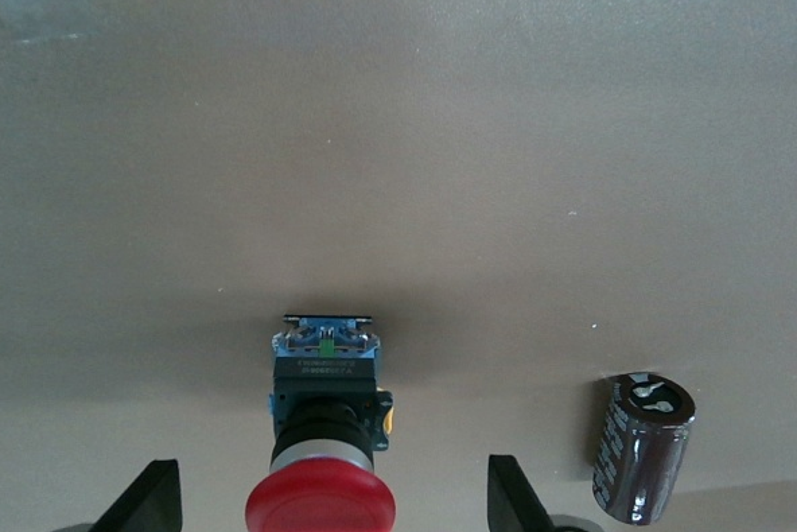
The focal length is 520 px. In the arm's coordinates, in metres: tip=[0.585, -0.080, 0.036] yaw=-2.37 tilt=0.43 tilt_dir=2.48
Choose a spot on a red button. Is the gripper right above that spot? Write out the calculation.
Red button: at (321, 519)
Going straight down, the gripper lands at: (337, 469)
Gap right in the image ≈ -0.004 m
Gap up in the image ≈ 0.016 m, after correcting for the viewing angle (in raw pixels, the point is below the landing spot)
Image right, in the arm's axes = (cos(yaw), sin(yaw)) = (cos(-2.37), sin(-2.37)) = (-0.717, -0.697)
Image up, in the arm's axes = (-sin(yaw), cos(yaw)) = (0.697, -0.717)
Move = gap right × image right + gap up × image up = -0.004 × (-0.717, -0.697) + 0.016 × (0.697, -0.717) = (0.014, -0.009) m
Target = tip + move = (0.585, -0.080) + (0.014, -0.009) = (0.599, -0.089) m
Distance to move = √(0.014² + (-0.009)²) = 0.017 m
Lined up (within 0.02 m)? 0.017 < 0.02, so yes
